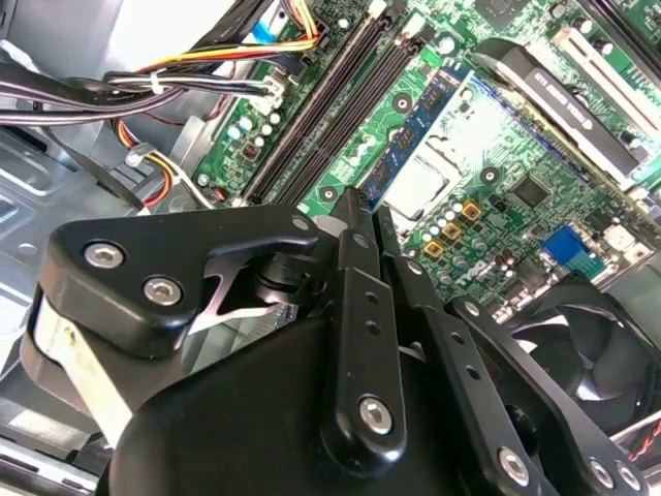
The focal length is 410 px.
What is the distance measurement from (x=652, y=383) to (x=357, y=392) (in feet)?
0.575

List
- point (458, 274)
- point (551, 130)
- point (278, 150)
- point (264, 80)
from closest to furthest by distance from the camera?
point (551, 130) → point (264, 80) → point (278, 150) → point (458, 274)

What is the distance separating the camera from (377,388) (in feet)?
0.236

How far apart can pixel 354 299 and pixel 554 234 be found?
245mm

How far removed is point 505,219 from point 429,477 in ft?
0.801

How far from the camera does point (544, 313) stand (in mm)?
249

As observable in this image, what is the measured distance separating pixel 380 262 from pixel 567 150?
0.132 metres

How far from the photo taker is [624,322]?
203 mm

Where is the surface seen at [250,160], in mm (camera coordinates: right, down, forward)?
(-50, -54, 262)

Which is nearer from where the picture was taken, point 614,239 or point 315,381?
point 315,381

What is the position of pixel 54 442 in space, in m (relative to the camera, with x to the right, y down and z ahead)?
(-0.148, 0.107, 0.218)

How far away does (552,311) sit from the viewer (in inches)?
9.63

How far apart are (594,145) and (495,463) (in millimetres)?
169

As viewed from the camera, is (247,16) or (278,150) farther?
(278,150)

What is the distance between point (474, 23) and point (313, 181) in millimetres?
129

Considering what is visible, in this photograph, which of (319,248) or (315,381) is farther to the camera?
(319,248)

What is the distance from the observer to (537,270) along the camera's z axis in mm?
293

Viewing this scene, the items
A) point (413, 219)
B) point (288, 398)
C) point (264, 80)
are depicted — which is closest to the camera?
point (288, 398)

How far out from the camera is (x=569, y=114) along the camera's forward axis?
176 millimetres

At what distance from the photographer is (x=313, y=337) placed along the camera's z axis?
0.085 metres

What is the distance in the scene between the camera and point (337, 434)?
0.207 ft

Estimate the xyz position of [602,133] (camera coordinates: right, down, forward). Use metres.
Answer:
(0.121, -0.049, 0.180)

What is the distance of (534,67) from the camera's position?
16.9 cm
